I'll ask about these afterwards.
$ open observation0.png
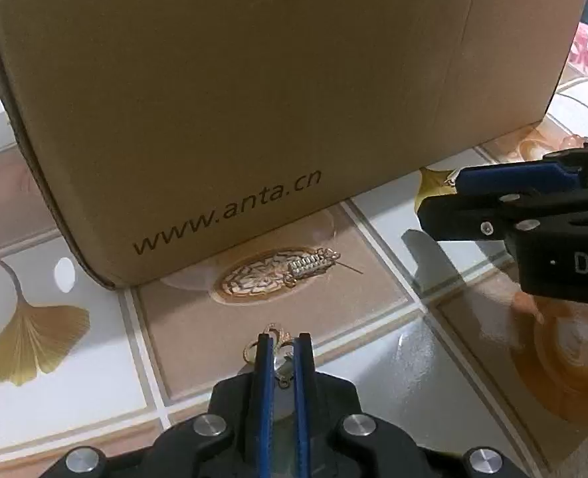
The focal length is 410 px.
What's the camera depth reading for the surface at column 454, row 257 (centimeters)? 16.7
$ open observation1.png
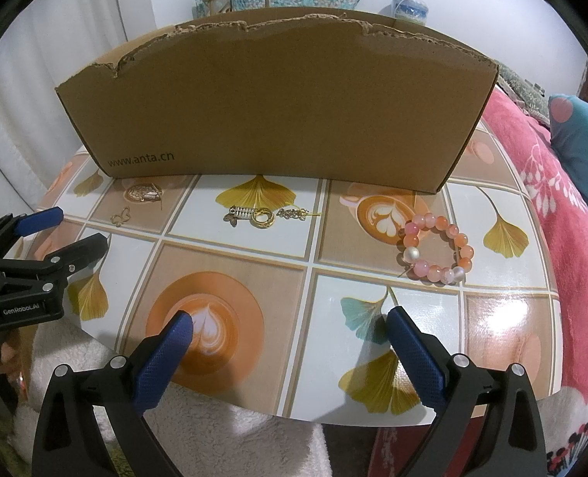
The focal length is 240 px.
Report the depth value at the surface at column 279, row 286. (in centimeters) 13.5
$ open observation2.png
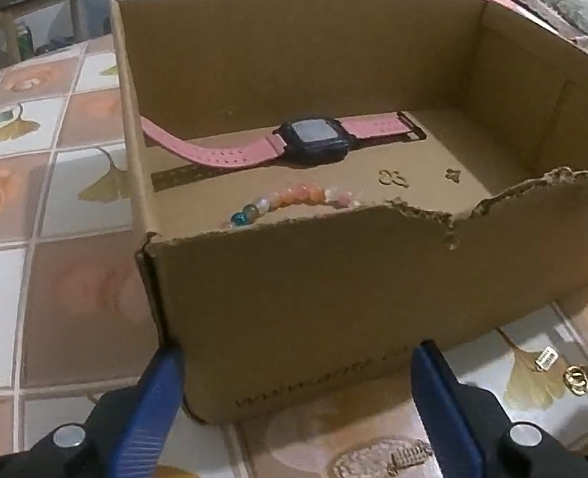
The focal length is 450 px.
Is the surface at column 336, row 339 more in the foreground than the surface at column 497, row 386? yes
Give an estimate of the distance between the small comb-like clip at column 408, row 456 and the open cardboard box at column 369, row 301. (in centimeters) 8.5
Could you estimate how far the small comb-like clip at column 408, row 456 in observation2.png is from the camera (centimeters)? 17.3
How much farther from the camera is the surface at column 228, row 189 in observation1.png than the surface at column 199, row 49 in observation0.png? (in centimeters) 7.7
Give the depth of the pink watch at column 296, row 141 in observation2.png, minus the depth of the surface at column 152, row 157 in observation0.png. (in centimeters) 18.4
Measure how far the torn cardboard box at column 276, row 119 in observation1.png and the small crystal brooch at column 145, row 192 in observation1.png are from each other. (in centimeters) 12.9
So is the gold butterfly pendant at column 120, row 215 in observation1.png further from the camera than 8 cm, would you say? yes
